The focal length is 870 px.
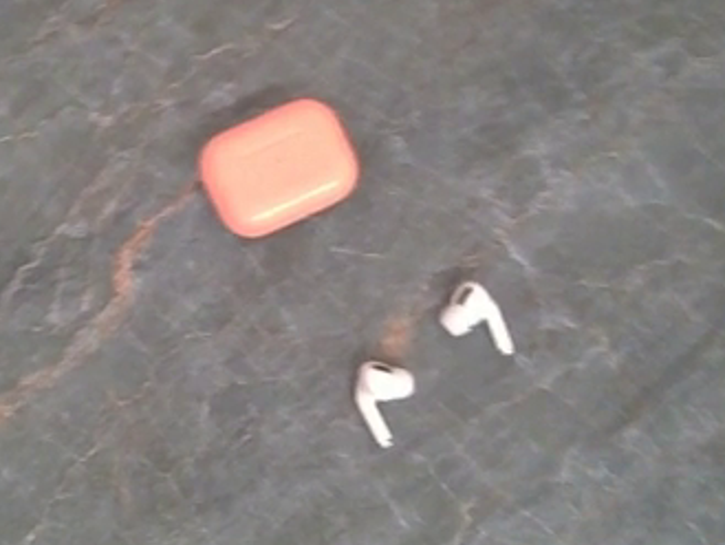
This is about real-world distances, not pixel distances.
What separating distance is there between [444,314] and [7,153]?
191 millimetres

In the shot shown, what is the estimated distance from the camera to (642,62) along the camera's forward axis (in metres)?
0.390

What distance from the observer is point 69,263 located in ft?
1.122

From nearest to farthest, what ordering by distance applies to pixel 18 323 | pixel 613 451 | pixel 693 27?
pixel 18 323, pixel 613 451, pixel 693 27

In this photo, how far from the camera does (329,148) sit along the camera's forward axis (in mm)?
344

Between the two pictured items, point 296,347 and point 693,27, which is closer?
point 296,347

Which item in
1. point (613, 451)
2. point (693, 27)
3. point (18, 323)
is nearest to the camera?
point (18, 323)

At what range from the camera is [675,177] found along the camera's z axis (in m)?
0.384

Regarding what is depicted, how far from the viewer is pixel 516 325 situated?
1.193ft

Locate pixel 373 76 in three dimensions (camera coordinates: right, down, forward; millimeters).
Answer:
(4, -83, 372)

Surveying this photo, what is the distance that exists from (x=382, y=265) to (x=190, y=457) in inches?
4.31

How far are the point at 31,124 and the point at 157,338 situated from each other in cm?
10.5

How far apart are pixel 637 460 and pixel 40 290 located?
0.250 metres

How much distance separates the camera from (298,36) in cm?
37.0

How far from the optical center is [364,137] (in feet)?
1.206

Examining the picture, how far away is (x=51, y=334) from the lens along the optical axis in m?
0.337

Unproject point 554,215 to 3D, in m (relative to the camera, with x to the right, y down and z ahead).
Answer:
(0.079, -0.024, 0.373)

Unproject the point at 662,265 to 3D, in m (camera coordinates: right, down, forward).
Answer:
(0.123, -0.003, 0.377)

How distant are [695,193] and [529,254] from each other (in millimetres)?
77

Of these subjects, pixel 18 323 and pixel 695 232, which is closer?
pixel 18 323

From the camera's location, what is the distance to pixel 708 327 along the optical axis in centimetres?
37.5

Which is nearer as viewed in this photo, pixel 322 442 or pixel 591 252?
pixel 322 442

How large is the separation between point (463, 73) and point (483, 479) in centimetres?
16.9
